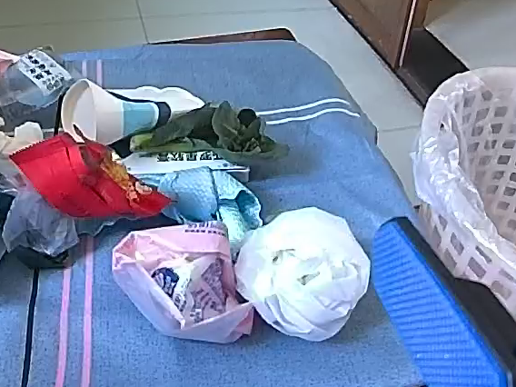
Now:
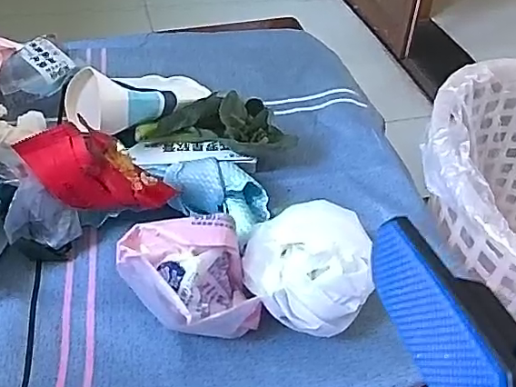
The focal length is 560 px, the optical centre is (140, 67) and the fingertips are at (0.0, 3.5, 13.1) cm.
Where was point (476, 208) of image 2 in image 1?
[465, 215]
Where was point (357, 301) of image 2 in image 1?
[347, 306]
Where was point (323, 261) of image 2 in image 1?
[314, 267]
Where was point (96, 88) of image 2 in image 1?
[92, 99]
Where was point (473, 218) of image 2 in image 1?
[463, 224]
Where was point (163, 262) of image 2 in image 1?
[158, 268]
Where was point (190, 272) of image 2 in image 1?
[184, 278]
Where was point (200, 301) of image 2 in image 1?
[194, 306]
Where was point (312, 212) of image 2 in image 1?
[303, 219]
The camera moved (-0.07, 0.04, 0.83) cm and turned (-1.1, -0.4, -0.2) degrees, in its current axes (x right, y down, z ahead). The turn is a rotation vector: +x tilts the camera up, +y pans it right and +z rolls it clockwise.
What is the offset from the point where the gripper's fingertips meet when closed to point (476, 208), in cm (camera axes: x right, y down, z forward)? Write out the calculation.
Match in image 1: (465, 215)
Lens distortion: too large to triangulate
Depth by eye ≈ 29.1 cm
Right of the camera ≈ 20.6 cm
Down from the camera ≈ 8.7 cm
From the fingertips = (right, down, depth) - fingertips = (20.6, 8.7, 29.1) - (0.0, 3.5, 13.1) = (20.6, 5.2, 16.0) cm
Between the fingers? no
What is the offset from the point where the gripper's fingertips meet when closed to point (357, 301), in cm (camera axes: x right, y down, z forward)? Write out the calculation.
Match in image 1: (347, 306)
Lens distortion: too large to triangulate
Depth by eye ≈ 25.3 cm
Right of the camera ≈ 11.1 cm
Down from the camera ≈ 12.0 cm
From the fingertips = (right, down, depth) - fingertips = (11.1, 12.0, 25.3) - (0.0, 3.5, 13.1) = (11.1, 8.5, 12.2) cm
Between the fingers? no
